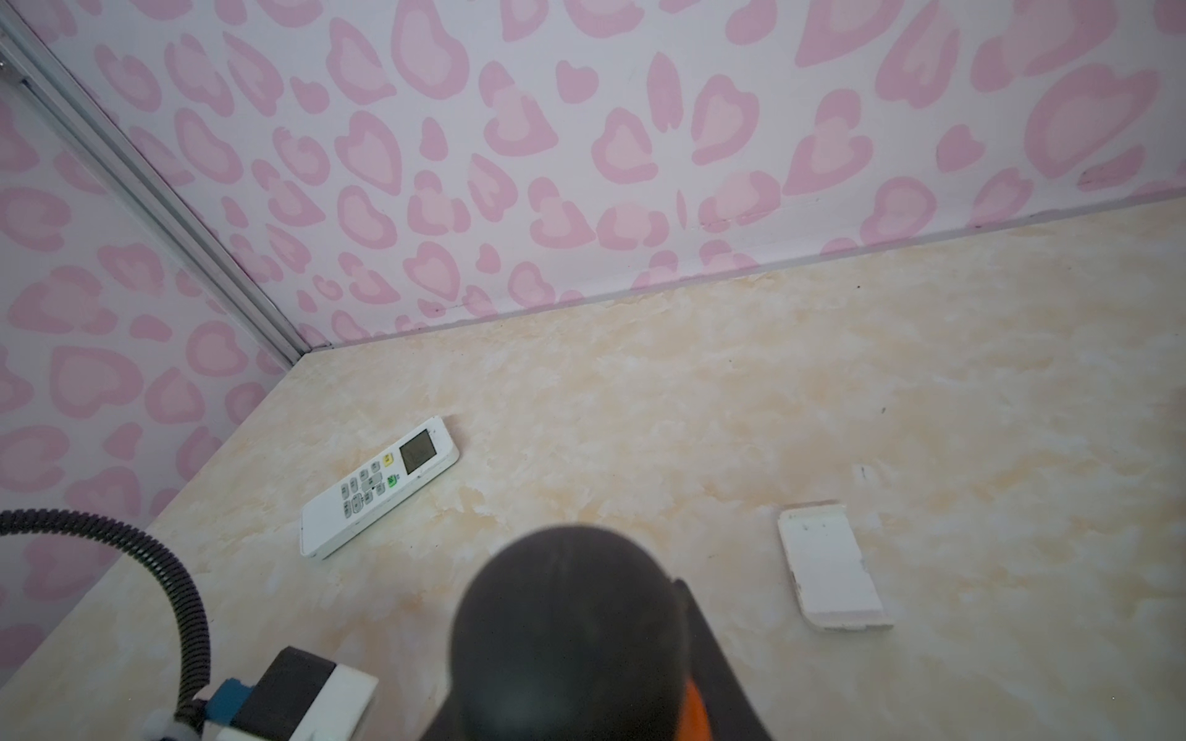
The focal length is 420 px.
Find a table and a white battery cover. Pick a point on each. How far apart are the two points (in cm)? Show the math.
Table: pixel (706, 397), depth ≈ 31.6 cm
White battery cover: pixel (831, 564), depth ≈ 21.2 cm
Difference in the image plane ≈ 8.2 cm
Depth difference = 31.6 - 21.2 = 10.4 cm
Total distance = √(difference in the image plane² + depth difference²) = √(8.2² + 10.4²) = 13.2 cm
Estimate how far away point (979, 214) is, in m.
0.373
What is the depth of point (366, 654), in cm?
25.7
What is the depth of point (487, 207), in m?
0.452
